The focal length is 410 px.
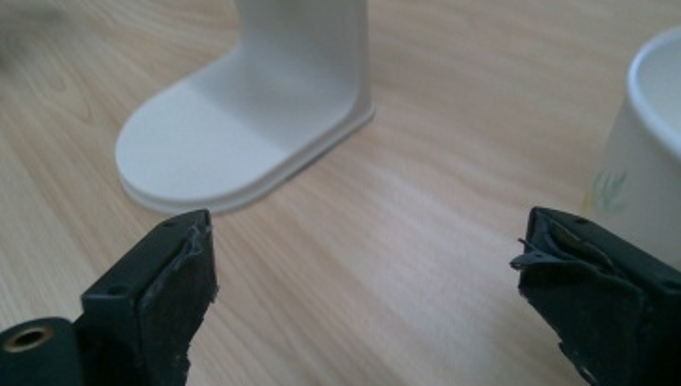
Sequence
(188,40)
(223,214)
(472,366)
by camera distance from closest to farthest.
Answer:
(472,366) → (223,214) → (188,40)

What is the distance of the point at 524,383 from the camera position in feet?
0.423

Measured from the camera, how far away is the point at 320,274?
6.27 inches

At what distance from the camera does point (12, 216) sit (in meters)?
0.194

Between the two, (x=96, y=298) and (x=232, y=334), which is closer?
(x=96, y=298)

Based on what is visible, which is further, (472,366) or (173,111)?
(173,111)

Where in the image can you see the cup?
[674, 152]

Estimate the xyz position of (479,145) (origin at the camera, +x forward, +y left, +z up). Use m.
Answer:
(0.196, -0.066, 0.023)

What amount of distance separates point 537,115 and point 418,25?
0.107m

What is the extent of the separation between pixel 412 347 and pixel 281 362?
4.5cm

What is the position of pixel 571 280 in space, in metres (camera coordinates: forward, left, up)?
(0.077, -0.044, -0.016)

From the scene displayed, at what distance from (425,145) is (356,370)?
11.0 cm

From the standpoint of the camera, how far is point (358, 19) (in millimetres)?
183

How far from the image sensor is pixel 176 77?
256mm

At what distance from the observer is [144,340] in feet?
0.203

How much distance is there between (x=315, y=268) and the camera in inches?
6.34

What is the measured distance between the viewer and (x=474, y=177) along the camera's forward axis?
184mm

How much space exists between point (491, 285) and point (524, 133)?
3.36 inches
